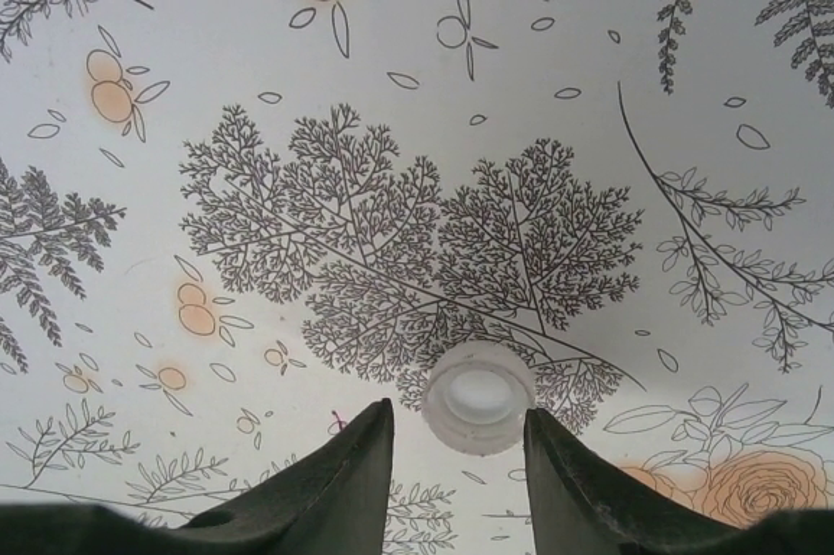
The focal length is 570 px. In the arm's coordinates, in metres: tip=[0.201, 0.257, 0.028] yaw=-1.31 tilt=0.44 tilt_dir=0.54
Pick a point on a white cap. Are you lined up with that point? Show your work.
White cap: at (479, 400)
Spot straight below the gripper: (465, 388)
Offset right in the picture ≈ 0.004 m
Offset up in the picture ≈ -0.003 m
Picture right, in the arm's axes = (cos(yaw), sin(yaw)) = (cos(-1.31), sin(-1.31)) = (0.258, -0.966)
Picture up, in the arm's axes = (-sin(yaw), cos(yaw)) = (0.966, 0.258)
Move = offset right × picture right + offset up × picture up = 0.004 × (0.258, -0.966) + (-0.003) × (0.966, 0.258) = (-0.002, -0.005) m
Target = tip + move = (0.201, 0.257) + (-0.002, -0.005) = (0.199, 0.252) m
Length of the move = √((-0.002)² + (-0.005)²) = 0.005 m
Lined up (within 0.02 m)? 0.005 < 0.02, so yes
